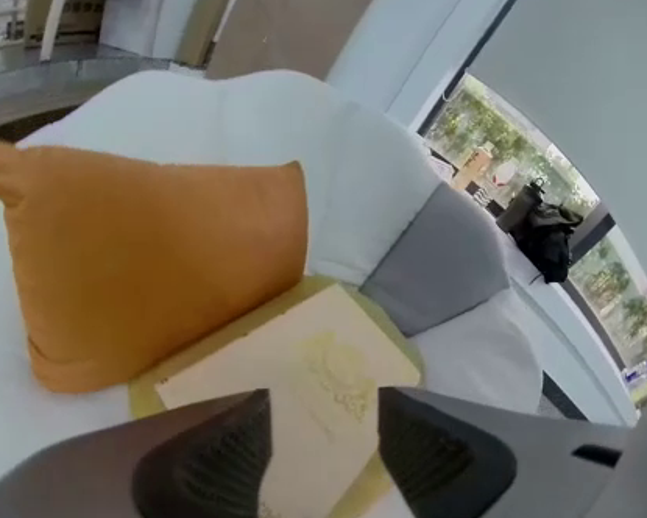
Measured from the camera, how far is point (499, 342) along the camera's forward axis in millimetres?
326

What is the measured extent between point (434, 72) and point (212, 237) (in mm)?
863

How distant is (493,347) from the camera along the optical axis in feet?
1.064

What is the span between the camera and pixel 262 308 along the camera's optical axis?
30.7 cm

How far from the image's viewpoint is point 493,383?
0.288m

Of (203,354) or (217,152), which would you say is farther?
(217,152)

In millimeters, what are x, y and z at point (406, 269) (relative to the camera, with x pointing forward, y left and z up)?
(434, -158, -18)

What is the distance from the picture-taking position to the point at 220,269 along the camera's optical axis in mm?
220

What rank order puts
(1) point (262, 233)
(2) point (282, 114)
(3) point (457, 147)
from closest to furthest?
1. (1) point (262, 233)
2. (2) point (282, 114)
3. (3) point (457, 147)

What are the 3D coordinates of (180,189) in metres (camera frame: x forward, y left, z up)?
(0.182, 0.122, 0.061)

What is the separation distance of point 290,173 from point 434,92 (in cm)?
71.2

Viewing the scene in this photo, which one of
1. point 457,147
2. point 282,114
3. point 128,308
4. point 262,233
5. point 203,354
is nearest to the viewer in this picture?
point 128,308

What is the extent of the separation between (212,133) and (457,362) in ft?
1.740

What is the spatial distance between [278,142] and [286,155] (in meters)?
0.026

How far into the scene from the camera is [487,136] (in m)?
0.898

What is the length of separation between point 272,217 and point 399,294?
0.915ft

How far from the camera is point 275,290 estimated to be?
12.83 inches

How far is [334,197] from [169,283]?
31.0 cm

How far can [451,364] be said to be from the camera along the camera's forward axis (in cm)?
32.7

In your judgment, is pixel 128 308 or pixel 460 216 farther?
pixel 460 216

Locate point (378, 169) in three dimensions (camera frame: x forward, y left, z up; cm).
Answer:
(43.5, -10.4, 17.4)

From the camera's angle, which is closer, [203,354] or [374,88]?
[203,354]

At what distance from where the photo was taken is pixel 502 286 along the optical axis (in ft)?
1.332
